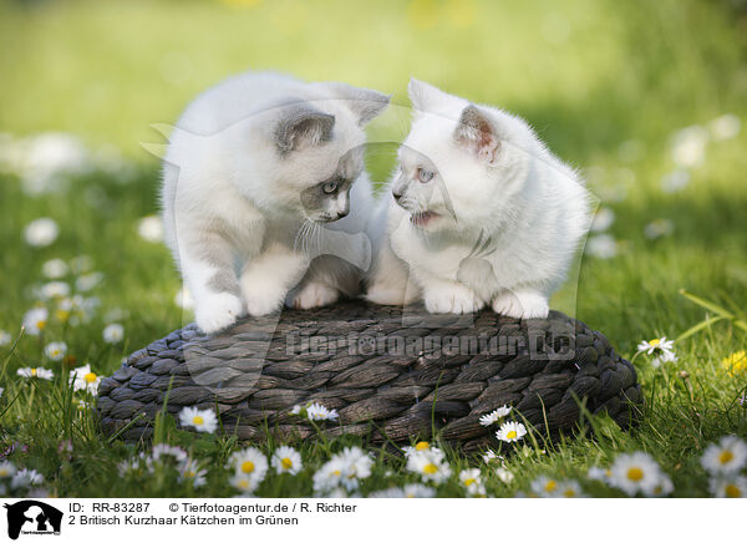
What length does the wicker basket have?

approx. 35.8 cm

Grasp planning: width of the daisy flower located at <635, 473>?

approx. 2.5 cm

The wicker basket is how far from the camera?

approx. 71.5 cm

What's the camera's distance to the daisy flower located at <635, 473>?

approx. 64.4 cm

